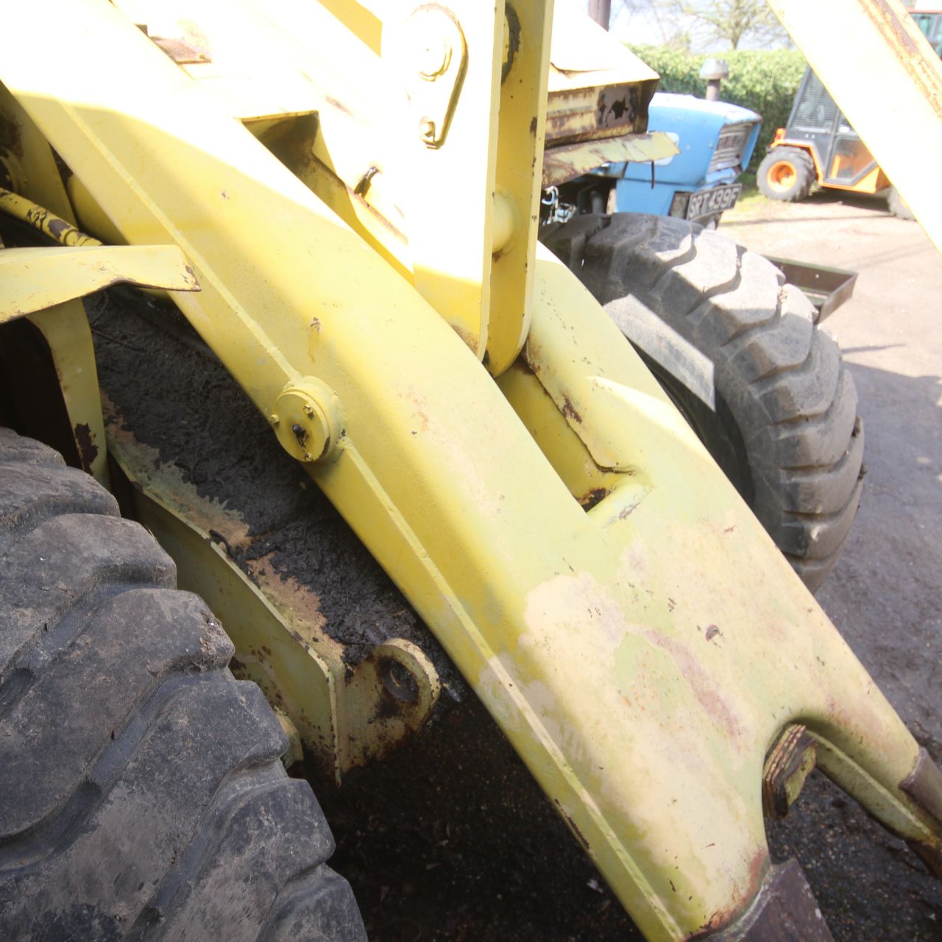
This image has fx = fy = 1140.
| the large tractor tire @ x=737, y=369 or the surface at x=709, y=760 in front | the surface at x=709, y=760 |
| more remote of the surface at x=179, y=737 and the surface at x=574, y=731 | the surface at x=574, y=731 |
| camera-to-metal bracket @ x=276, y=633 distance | 1.88 m |
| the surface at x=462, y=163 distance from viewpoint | 1.89 m |
